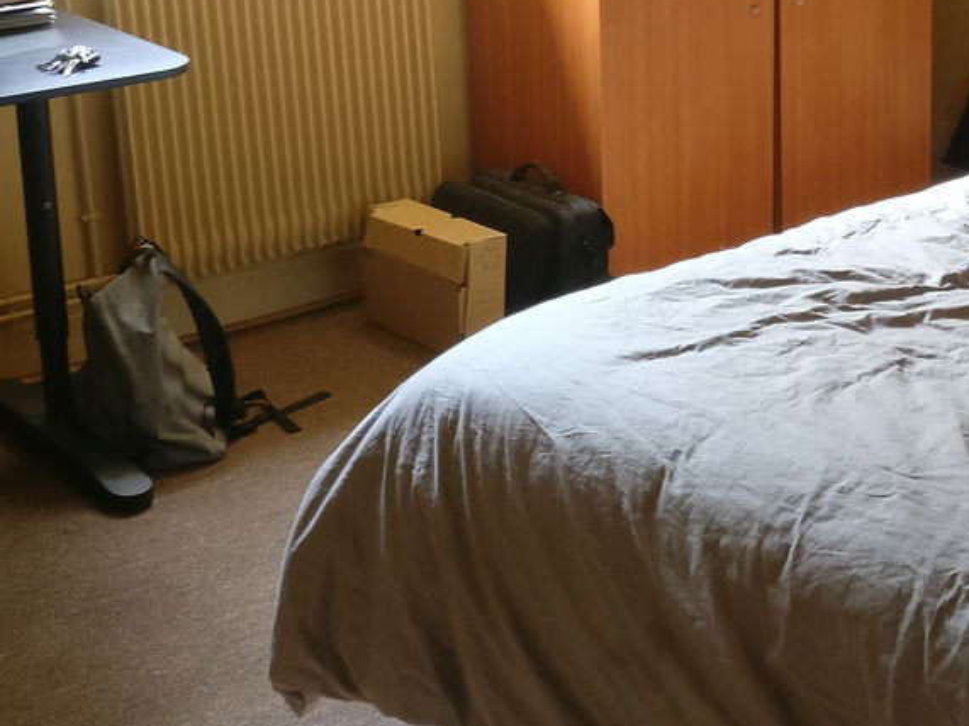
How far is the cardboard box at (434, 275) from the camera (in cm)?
458.4
